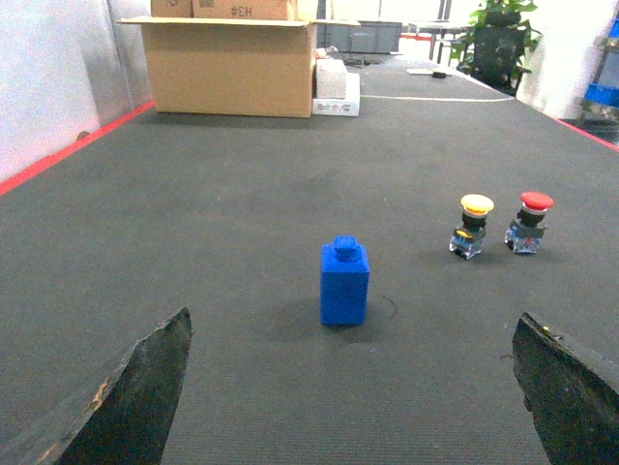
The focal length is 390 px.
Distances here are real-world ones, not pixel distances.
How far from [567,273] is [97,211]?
68.5 cm

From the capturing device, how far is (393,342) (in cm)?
39.0

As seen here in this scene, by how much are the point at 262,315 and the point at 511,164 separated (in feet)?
2.309

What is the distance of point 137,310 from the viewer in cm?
42.3

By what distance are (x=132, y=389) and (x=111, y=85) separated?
1229 millimetres

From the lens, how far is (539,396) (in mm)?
88

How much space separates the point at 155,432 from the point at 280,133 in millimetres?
974

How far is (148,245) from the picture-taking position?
0.535m

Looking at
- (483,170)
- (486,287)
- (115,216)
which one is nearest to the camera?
(486,287)

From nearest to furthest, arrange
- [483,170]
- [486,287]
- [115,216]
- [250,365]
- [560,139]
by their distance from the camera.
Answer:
[250,365], [486,287], [115,216], [483,170], [560,139]

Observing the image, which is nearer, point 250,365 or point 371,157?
point 250,365

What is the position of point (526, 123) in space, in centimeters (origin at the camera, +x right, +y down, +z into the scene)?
(62.2, -35.9, 117.2)

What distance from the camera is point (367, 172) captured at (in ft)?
2.570

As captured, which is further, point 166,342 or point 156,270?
point 156,270

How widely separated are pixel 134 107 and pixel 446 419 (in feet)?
4.126

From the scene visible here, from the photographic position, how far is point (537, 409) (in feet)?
0.292

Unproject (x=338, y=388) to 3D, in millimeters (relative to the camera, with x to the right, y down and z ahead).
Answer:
(17, 129, 344)

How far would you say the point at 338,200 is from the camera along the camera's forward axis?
26.48 inches

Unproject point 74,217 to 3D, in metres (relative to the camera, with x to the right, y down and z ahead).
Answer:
(-0.378, -0.039, 0.600)

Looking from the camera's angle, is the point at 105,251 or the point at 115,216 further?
the point at 115,216

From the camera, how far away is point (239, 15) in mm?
1030

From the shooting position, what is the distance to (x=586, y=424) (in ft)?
0.242
